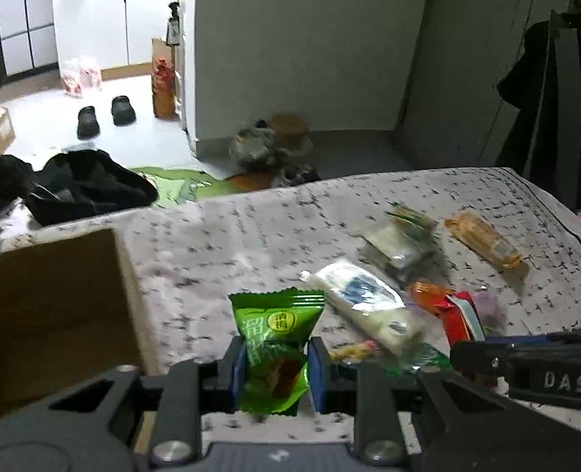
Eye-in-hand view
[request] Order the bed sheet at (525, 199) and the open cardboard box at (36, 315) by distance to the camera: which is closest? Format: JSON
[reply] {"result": "open cardboard box"}
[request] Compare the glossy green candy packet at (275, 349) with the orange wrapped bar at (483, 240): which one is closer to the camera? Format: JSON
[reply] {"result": "glossy green candy packet"}
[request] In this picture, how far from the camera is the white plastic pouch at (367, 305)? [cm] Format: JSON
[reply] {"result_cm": 31}
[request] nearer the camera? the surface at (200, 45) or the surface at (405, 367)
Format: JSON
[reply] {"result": "surface at (405, 367)"}
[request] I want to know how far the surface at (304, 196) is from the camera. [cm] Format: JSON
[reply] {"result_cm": 45}
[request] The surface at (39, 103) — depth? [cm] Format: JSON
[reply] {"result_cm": 177}
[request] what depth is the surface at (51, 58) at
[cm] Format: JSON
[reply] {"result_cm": 211}
